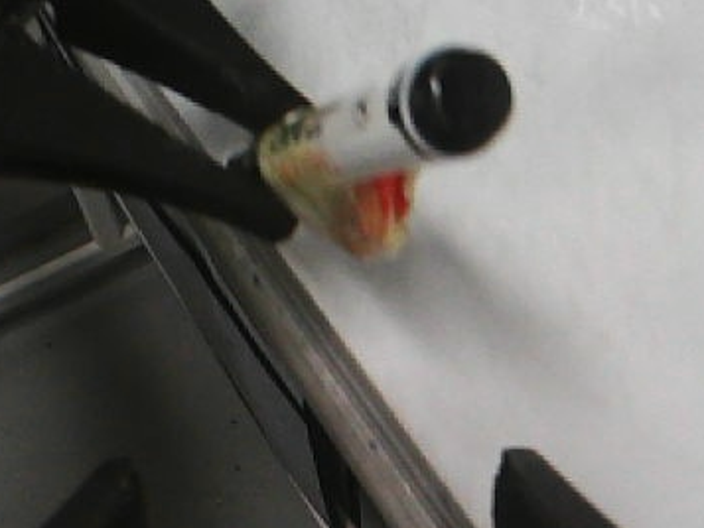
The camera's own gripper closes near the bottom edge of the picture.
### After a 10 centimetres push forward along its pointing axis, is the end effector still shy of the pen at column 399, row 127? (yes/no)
no

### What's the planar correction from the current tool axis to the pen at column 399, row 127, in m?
0.011 metres right / 0.038 metres up

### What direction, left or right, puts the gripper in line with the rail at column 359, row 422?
right

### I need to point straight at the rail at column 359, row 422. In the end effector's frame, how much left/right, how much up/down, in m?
0.010 metres right / 0.064 metres down

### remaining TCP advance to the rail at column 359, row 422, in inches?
approx. 5.3 inches

